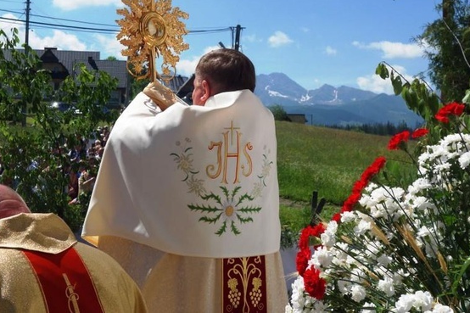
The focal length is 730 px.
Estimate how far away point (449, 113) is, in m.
2.281
